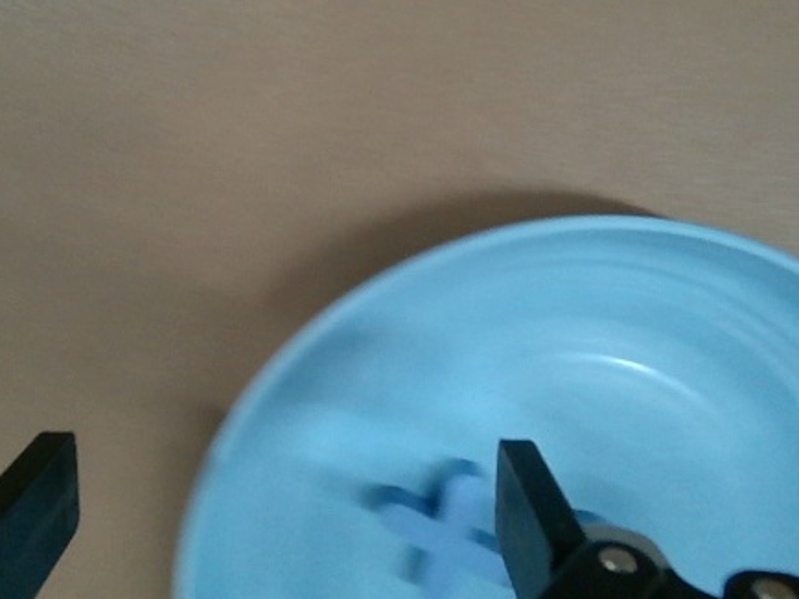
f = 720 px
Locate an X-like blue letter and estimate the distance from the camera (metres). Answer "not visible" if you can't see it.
(448, 526), 0.187 metres
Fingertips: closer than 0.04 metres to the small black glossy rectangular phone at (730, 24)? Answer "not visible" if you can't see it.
not visible
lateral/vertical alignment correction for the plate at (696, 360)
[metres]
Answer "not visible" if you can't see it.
0.103 metres to the right; 0.020 metres up
